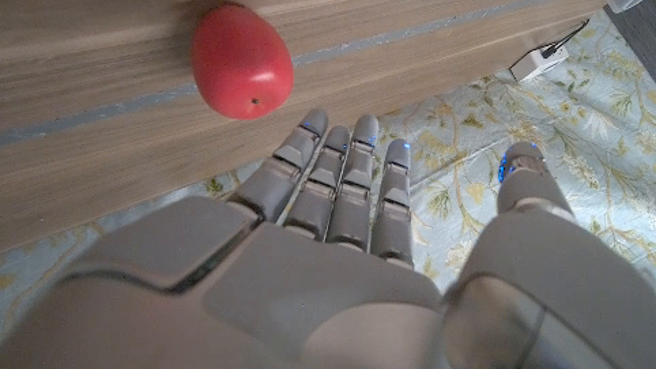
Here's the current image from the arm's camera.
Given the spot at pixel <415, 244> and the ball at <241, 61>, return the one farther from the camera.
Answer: The spot at pixel <415, 244>
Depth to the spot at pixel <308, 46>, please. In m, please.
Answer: 0.331 m
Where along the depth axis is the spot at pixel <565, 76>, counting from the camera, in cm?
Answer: 74.4 cm
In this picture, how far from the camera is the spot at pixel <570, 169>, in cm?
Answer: 60.9 cm
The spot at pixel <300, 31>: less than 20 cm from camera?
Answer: Nope
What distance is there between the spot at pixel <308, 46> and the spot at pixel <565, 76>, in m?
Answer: 0.811 m
